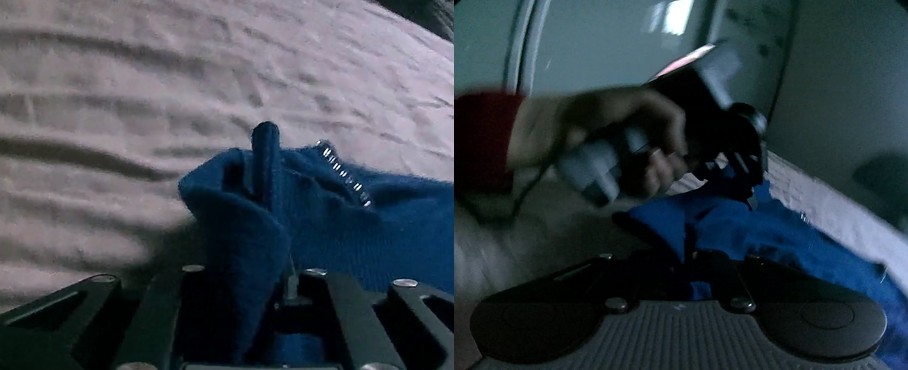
### Please report the distance between the lens and the spot at <244, 166>. Round it.
roughly 6 inches

### Please report the distance between the lens and the blue garment seen at <404, 228>. Round it.
roughly 10 inches

### Please report the distance between the lens and the bed seen at <44, 60>. Round it.
roughly 9 inches

### Please report the distance between the lens and the spot at <221, 106>. Round it.
roughly 10 inches

### Please report the distance between the lens and the spot at <284, 51>. Round it.
roughly 13 inches

### Please report the distance between the lens and the spot at <418, 34>. Round it.
roughly 21 inches

### How far would I have to move to get from the blue garment seen at <404, 228> to the bed seen at <44, 60> in a straight line? Round it.
roughly 10 inches

